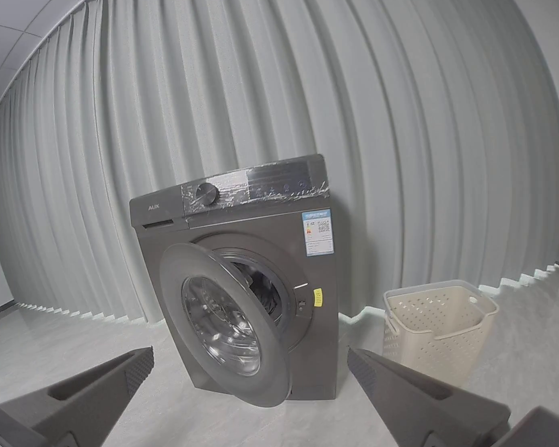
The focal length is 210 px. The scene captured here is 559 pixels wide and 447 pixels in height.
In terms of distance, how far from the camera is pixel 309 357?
1.927 feet

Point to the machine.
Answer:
(246,282)

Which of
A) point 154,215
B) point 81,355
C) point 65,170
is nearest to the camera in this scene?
point 154,215

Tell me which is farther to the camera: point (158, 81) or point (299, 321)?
point (158, 81)

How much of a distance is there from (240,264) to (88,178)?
135.3 cm

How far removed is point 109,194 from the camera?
1065 mm

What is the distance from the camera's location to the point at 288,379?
1.072 feet

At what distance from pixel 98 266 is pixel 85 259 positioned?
0.607ft

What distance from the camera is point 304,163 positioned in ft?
1.61

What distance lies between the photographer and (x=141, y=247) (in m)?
0.58

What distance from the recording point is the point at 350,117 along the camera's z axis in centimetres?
97.6

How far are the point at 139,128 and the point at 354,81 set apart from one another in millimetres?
1184

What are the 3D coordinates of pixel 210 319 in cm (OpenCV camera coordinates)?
(-21.2, 30.2, 58.7)

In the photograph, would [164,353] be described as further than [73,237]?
No

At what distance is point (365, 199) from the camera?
1.06 metres

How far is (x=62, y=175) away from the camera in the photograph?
1095 millimetres

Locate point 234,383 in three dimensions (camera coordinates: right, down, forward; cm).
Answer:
(-11.0, 44.0, 46.5)

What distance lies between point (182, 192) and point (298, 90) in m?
0.79
